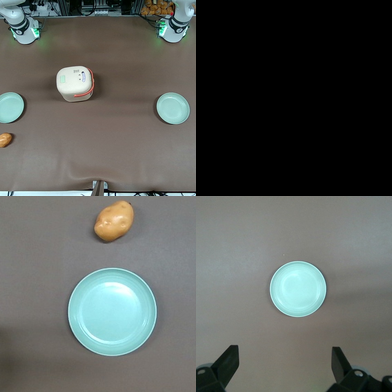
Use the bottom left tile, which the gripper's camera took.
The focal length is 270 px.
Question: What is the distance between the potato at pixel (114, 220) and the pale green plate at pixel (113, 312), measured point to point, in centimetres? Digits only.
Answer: 19.7

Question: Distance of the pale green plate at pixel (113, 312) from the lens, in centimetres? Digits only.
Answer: 60.8

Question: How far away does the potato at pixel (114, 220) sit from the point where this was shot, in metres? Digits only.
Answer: 0.565

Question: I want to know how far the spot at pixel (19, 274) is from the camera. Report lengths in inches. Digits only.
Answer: 24.5

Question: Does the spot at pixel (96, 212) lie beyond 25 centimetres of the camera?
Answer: Yes.

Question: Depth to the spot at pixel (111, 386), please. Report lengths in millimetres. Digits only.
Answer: 618

